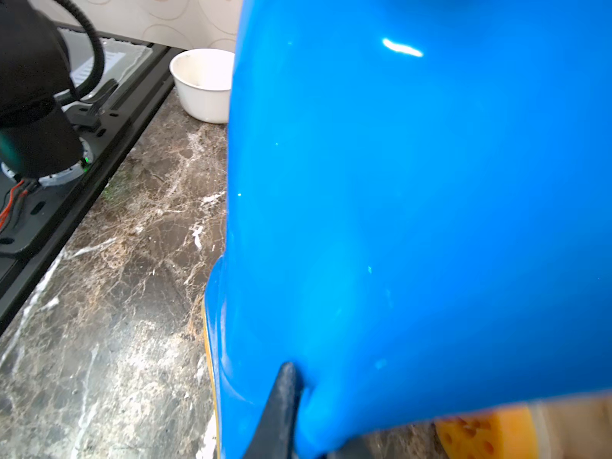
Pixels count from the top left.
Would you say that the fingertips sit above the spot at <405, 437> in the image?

Yes.

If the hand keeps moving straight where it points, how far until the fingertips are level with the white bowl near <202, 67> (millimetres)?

Around 381 mm forward.

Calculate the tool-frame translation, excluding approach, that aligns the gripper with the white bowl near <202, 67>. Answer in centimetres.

Shift 16.1 cm to the left and 11.7 cm up.

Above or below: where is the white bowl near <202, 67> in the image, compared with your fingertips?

The white bowl near <202, 67> appears above the fingertips in the image.

